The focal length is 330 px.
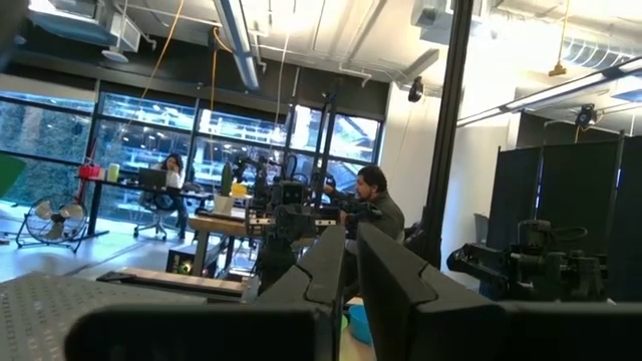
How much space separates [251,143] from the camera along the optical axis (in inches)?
171.72

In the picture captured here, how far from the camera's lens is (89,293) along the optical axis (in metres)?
0.38

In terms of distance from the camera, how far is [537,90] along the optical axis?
331.7 centimetres

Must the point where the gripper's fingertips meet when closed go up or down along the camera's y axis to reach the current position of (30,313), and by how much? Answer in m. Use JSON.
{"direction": "down", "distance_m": 0.110}

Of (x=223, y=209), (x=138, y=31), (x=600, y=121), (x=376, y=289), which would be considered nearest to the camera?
(x=376, y=289)

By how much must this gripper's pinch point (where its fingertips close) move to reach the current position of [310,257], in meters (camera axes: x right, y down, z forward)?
(-0.013, -0.001, -0.031)

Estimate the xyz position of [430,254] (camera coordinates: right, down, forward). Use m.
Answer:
(0.262, 0.172, 0.791)

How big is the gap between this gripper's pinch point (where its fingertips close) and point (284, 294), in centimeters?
5.1

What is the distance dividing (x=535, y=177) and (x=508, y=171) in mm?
319

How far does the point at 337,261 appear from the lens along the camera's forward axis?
0.08 metres

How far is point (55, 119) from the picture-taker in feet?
13.24

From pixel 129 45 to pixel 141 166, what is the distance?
1.49 m

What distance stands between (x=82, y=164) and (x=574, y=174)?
515.3 centimetres

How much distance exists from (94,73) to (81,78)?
171 mm

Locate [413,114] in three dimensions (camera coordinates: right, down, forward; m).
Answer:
(1.198, -0.911, 4.297)

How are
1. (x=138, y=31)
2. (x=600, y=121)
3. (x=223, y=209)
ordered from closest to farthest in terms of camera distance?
(x=223, y=209)
(x=600, y=121)
(x=138, y=31)

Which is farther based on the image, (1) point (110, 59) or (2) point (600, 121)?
(1) point (110, 59)

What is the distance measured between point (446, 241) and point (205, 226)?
9.803 ft

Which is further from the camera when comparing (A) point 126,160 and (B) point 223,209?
(A) point 126,160

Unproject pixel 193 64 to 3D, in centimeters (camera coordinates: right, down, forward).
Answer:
(-171.4, -156.8, 425.8)

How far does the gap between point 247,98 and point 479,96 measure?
9.556 feet

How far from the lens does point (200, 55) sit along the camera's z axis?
4266 mm

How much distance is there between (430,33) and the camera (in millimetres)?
2761

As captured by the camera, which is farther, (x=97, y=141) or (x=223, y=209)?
(x=97, y=141)

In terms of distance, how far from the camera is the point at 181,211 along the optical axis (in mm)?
3983

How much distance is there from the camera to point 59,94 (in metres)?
4.07

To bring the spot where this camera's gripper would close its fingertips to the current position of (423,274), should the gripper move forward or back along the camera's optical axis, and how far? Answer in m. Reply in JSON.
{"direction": "back", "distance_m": 0.039}
